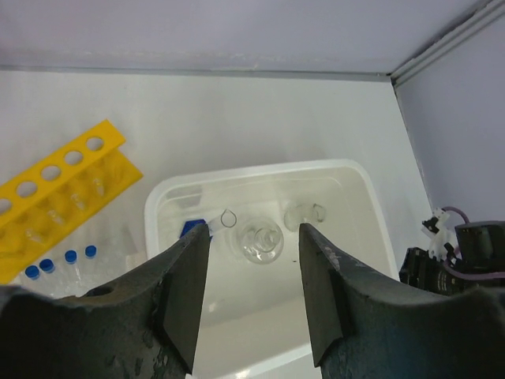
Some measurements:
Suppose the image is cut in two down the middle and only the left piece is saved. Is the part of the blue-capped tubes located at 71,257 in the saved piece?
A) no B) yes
B) yes
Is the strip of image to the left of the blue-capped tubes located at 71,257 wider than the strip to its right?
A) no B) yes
A) no
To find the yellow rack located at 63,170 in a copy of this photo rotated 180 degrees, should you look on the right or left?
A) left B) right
B) right
